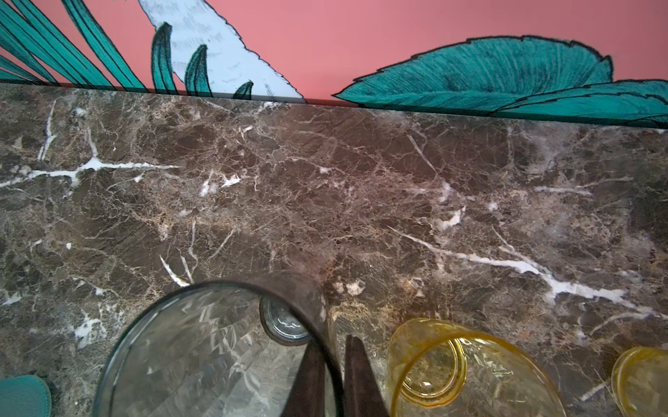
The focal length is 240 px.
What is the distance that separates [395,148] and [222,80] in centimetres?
20.0

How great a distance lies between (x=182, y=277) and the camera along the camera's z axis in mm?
228

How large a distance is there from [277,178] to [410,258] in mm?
148

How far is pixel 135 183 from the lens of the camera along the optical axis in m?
0.252

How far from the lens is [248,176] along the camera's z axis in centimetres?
24.3

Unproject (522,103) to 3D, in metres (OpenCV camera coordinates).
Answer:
(0.186, -0.096, 0.238)

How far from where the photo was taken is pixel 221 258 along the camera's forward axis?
229mm

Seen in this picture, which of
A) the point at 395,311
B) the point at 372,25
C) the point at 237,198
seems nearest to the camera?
the point at 372,25

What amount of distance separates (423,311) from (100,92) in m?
0.416

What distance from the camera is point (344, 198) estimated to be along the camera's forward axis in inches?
9.10

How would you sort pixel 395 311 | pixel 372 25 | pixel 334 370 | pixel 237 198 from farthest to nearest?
pixel 237 198
pixel 395 311
pixel 372 25
pixel 334 370

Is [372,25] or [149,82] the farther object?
[149,82]

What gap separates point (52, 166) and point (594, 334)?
553 millimetres

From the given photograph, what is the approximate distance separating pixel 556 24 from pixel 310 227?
0.760 ft

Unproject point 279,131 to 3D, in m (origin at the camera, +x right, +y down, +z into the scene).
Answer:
(-0.057, -0.075, 0.250)

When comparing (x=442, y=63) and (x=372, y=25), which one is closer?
(x=372, y=25)

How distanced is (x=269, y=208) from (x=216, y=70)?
0.148m

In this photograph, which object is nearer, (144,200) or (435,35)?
(435,35)

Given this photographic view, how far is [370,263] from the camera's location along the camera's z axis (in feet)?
0.713

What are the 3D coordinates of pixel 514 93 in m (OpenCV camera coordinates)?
(0.171, -0.102, 0.229)

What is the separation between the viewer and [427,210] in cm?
22.3

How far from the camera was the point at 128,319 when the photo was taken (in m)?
0.224

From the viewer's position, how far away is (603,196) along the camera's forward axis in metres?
0.214
